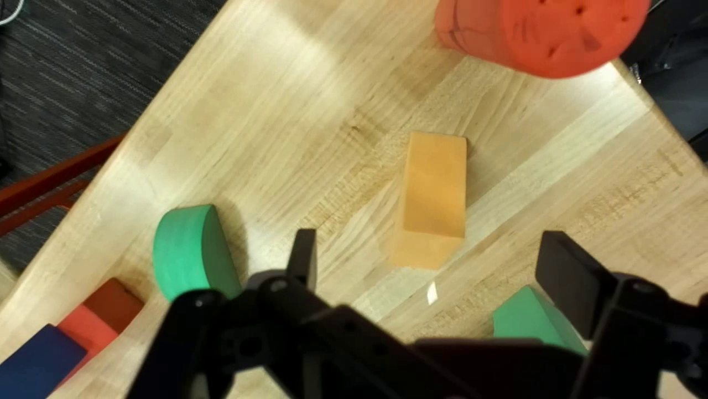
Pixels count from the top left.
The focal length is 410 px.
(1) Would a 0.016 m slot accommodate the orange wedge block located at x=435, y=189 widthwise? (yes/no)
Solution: No.
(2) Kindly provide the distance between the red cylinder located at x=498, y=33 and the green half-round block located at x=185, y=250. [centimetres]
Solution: Best guess: 23.8 cm.
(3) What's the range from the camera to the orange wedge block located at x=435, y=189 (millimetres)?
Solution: Estimated at 253 mm.
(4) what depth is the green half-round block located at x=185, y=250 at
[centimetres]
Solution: Close to 27.6 cm.
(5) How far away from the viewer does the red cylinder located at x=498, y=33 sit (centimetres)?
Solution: It's about 11.3 cm away.
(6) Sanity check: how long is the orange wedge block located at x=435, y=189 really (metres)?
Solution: It comes to about 0.096 m.
